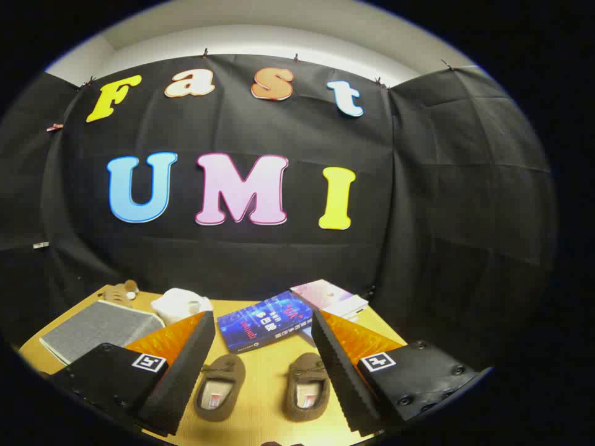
Operator: How far away does pixel (106, 205) sit from the point where this was shot?
Robot: 584 mm
Operator: How far does pixel (382, 331) sit from pixel (137, 165)?
Robot: 1158 mm
Operator: What is the Euclidean distance between pixel (158, 123) and pixel (418, 145)?
Robot: 1224 mm
